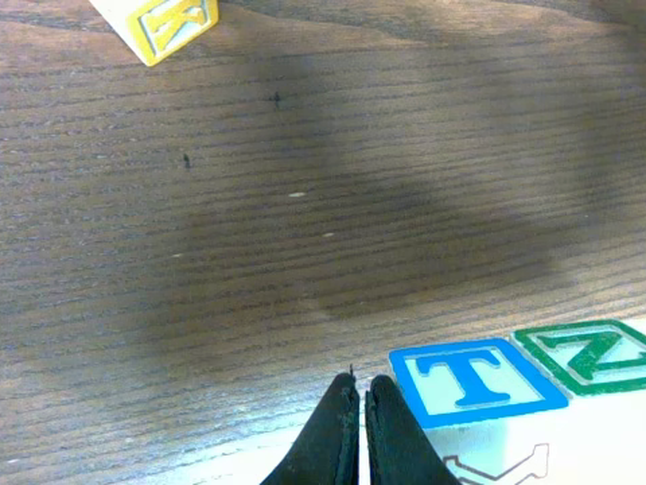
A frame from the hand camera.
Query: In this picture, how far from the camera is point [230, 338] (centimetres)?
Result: 14.7 centimetres
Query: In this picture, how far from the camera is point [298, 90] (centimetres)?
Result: 15.9 centimetres
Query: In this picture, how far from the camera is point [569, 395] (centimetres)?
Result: 7.7 centimetres
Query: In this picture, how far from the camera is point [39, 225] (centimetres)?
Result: 14.4 centimetres
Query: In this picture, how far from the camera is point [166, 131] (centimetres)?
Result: 15.2 centimetres
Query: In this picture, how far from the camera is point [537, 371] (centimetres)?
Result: 8.5 centimetres
